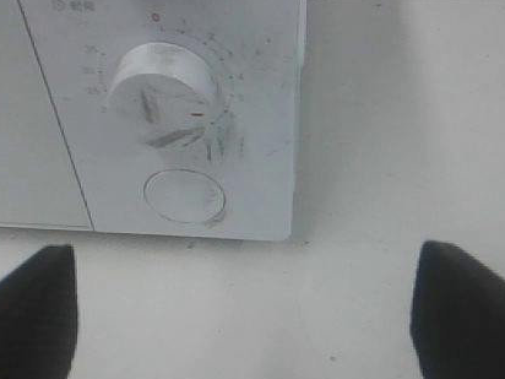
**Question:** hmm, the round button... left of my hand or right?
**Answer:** Left, as far as I can tell.

